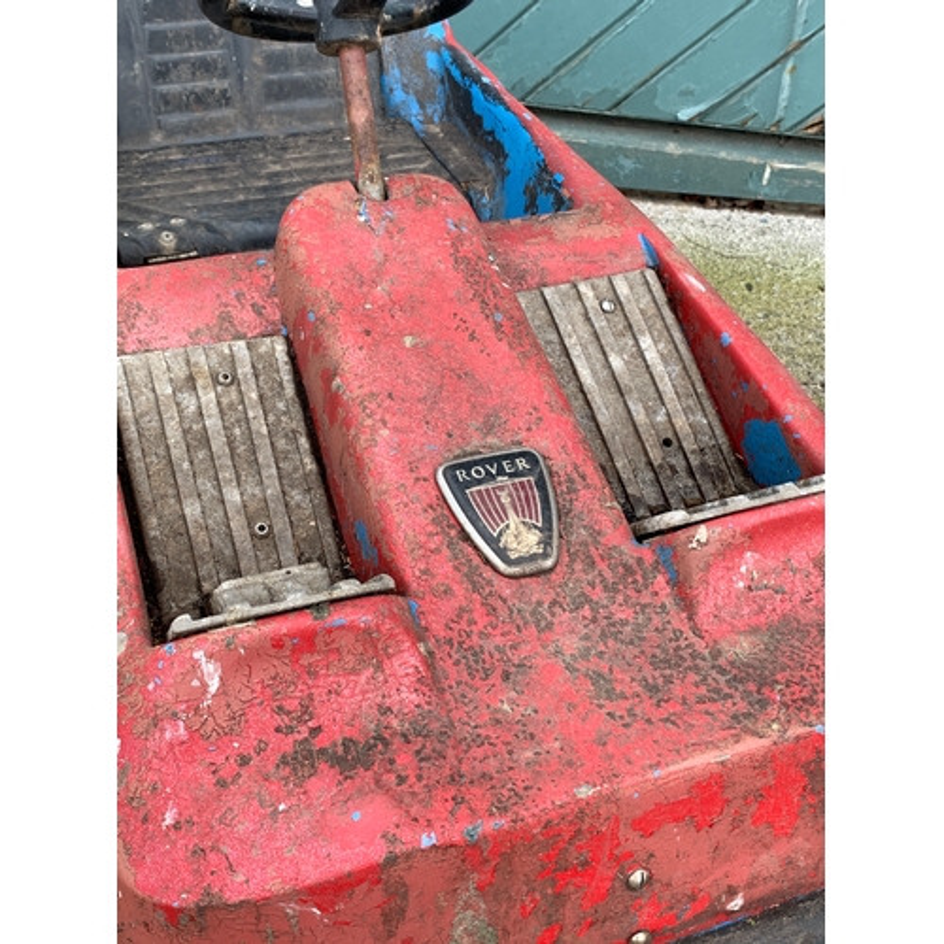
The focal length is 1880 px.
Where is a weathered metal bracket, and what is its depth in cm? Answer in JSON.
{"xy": [280, 606], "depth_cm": 130.6}
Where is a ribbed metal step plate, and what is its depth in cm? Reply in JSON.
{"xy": [219, 469], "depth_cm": 151.2}
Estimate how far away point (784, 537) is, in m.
1.394
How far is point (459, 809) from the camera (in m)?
1.246
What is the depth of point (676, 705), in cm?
131.1
